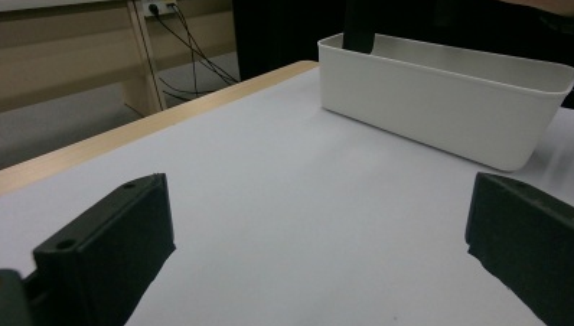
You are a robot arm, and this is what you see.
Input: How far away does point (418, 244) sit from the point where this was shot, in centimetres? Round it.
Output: about 26 centimetres
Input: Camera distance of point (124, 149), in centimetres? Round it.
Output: about 38 centimetres
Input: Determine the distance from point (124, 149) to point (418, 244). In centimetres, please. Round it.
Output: about 34 centimetres
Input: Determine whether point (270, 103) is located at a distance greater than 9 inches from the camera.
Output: yes
